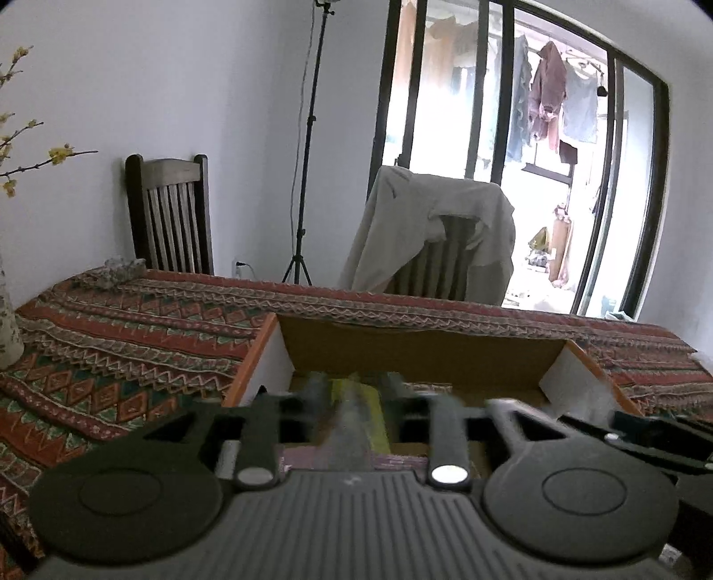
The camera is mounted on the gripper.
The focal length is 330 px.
Which is farther from the spot the photo was taken from, the spot at pixel (x=460, y=65) or the spot at pixel (x=133, y=151)?
The spot at pixel (x=460, y=65) is farther.
Would the spot at pixel (x=153, y=403) be more than 0.59 m from the camera in this shot? Yes or no?
no
How far away from the viewer does the spot at pixel (x=461, y=228) sit?
The spot at pixel (x=461, y=228) sits about 1.078 m away.
Depth to the spot at pixel (x=581, y=190), please.
Looks like 3.157 m.
Camera-to-spot at pixel (x=111, y=282) range?
Around 0.474 m.
Please determine how far apart the spot at pixel (x=111, y=282) and the spot at pixel (x=581, y=190) are.
Close to 4.309 m.
How far is the spot at pixel (x=260, y=23) from me, looking through this camera?
About 1.074 m.
How far are the spot at pixel (x=460, y=65) and the spot at pixel (x=260, y=23) from each other?
Looks like 1.525 m.
